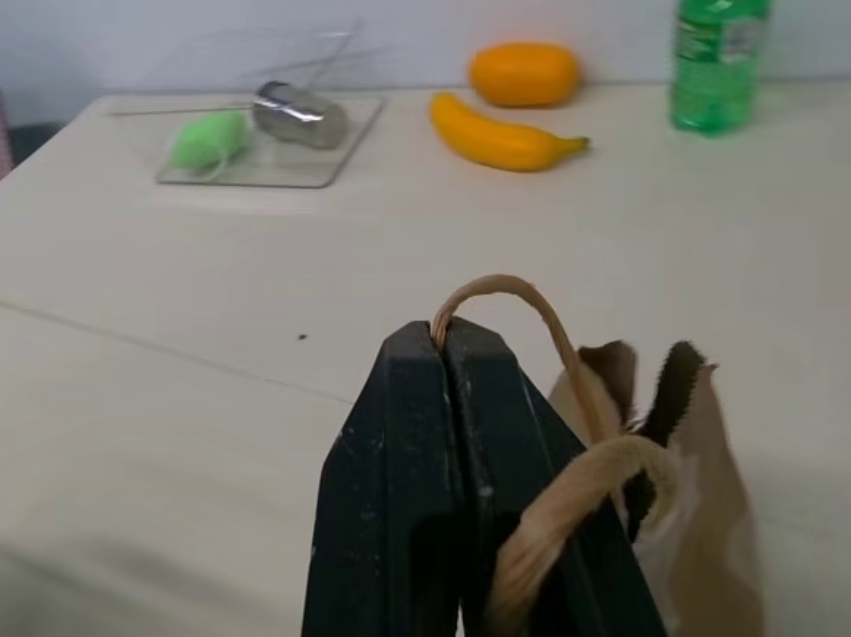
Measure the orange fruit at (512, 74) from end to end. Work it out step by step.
True size ≈ 10.6 cm
Edge pixels: (469, 74), (579, 74)
Size in pixels = 579 − 469 = 110 px
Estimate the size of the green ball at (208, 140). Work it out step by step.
True size ≈ 8.5 cm
Edge pixels: (172, 153), (247, 128)
Size in pixels = √((247 − 172)² + (153 − 128)²) = 79 px
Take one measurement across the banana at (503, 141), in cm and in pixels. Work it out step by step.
True size ≈ 3.9 cm
Edge pixels: (495, 167), (509, 124)
Size in pixels = √((509 − 495)² + (167 − 124)²) = 45 px
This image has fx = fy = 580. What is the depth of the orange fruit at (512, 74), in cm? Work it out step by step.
Distance from the camera = focal length × true size ÷ size in pixels = 580 × 10.6 ÷ 110 = 55.9 cm
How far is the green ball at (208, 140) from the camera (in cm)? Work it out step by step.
Distance from the camera = focal length × true size ÷ size in pixels = 580 × 8.5 ÷ 79 = 62.4 cm
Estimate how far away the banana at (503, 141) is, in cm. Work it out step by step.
Distance from the camera = focal length × true size ÷ size in pixels = 580 × 3.9 ÷ 45 = 50.3 cm
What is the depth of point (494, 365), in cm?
7.6
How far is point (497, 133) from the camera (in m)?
0.51
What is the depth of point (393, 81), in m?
0.66
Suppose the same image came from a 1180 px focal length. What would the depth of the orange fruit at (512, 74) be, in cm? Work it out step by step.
Distance from the camera = focal length × true size ÷ size in pixels = 1180 × 10.6 ÷ 110 = 113.7 cm
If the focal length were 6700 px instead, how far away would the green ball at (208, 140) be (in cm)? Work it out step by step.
Distance from the camera = focal length × true size ÷ size in pixels = 6700 × 8.5 ÷ 79 = 720.9 cm
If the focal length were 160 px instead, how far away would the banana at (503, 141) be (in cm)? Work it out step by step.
Distance from the camera = focal length × true size ÷ size in pixels = 160 × 3.9 ÷ 45 = 13.9 cm
